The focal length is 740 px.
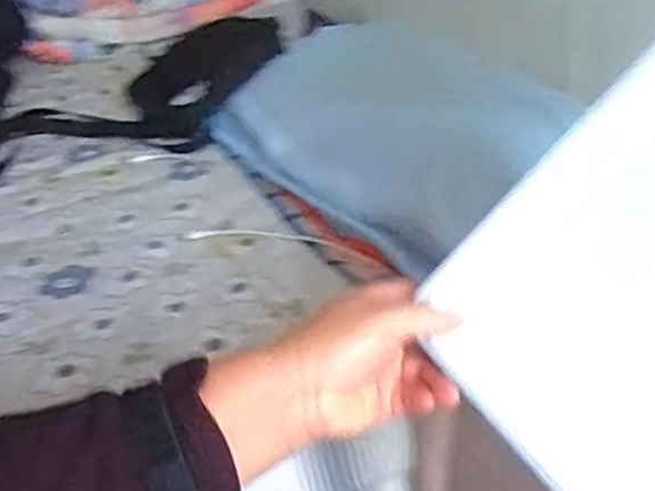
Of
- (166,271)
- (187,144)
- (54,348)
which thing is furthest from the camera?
(187,144)

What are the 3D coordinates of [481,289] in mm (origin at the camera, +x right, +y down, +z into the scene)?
(93, 26, 439)

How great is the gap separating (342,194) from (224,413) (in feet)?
1.57

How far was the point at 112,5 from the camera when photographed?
1235mm

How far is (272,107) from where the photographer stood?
0.94 meters

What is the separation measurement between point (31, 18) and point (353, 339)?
102.8 centimetres

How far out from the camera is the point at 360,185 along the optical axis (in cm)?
82.3

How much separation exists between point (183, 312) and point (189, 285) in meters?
0.04

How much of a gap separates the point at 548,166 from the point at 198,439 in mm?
243

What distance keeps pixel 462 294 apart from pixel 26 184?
689 mm

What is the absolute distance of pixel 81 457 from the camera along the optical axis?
1.182 feet

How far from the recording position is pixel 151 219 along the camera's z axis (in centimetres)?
85.6

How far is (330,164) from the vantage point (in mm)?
851

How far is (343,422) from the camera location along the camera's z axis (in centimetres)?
40.8

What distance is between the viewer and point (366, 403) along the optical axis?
0.41 meters

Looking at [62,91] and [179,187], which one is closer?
[179,187]

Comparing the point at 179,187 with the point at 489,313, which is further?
the point at 179,187

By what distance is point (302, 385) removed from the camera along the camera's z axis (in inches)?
15.35

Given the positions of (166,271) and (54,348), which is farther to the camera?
(166,271)

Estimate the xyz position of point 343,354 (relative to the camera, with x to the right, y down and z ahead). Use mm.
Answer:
(9, 58, 395)

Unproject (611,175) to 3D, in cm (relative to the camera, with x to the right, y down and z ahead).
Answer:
(16.1, -4.0, 41.4)

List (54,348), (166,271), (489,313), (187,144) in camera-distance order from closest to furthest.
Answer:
1. (489,313)
2. (54,348)
3. (166,271)
4. (187,144)

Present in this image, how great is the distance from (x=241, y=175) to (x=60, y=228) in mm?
228
